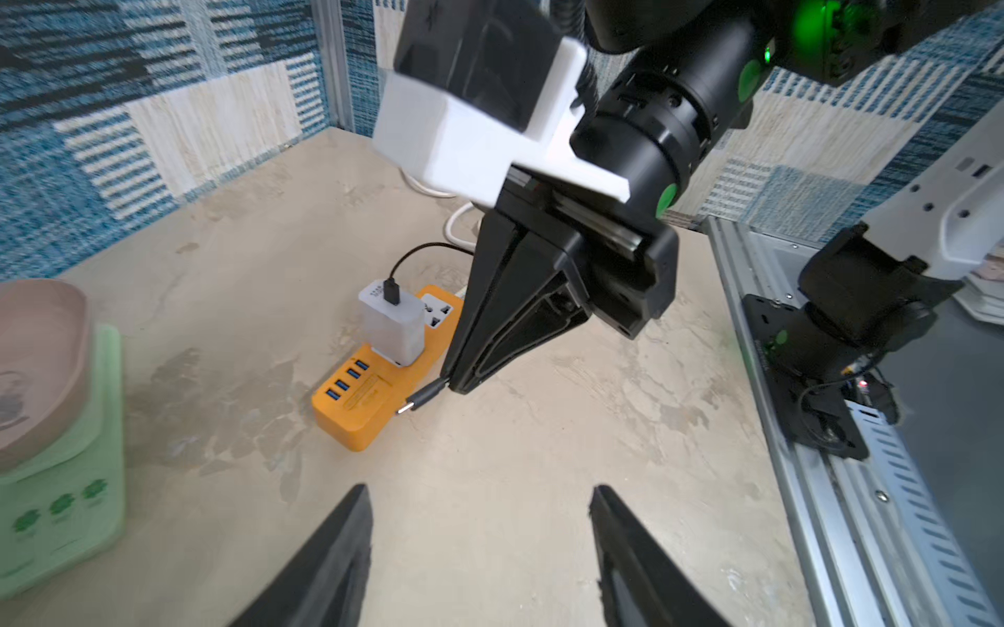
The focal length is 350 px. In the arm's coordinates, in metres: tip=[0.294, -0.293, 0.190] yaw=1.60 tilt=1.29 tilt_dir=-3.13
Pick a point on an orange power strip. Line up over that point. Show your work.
Orange power strip: at (367, 388)
Where the gripper would land: (460, 615)
Error right in the picture ≈ -0.081 m
Error up in the picture ≈ 0.123 m
Picture right, in the arm's axes = (cos(yaw), sin(yaw)) = (cos(1.60), sin(1.60)) = (-0.029, 1.000)
Picture up, in the arm's axes = (-sin(yaw), cos(yaw)) = (-1.000, -0.029)
Move = error right * picture right + error up * picture up = -0.081 * (-0.029, 1.000) + 0.123 * (-1.000, -0.029) = (-0.121, -0.085) m
Goal = tip + move = (0.294, -0.293) + (-0.121, -0.085) = (0.173, -0.378) m
Length of the move = sqrt((-0.121)^2 + (-0.085)^2) = 0.148 m
Lined up already (within 0.02 m)? 0.148 >= 0.02, so no
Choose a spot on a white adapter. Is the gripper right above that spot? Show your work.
White adapter: at (392, 323)
Where the gripper would land: (460, 615)
Error right in the picture ≈ -0.064 m
Error up in the picture ≈ 0.151 m
Picture right, in the arm's axes = (cos(yaw), sin(yaw)) = (cos(1.60), sin(1.60)) = (-0.029, 1.000)
Picture up, in the arm's axes = (-sin(yaw), cos(yaw)) = (-1.000, -0.029)
Move = error right * picture right + error up * picture up = -0.064 * (-0.029, 1.000) + 0.151 * (-1.000, -0.029) = (-0.149, -0.068) m
Goal = tip + move = (0.294, -0.293) + (-0.149, -0.068) = (0.145, -0.361) m
Length of the move = sqrt((-0.149)^2 + (-0.068)^2) = 0.164 m
Lined up (within 0.02 m)? 0.164 >= 0.02, so no
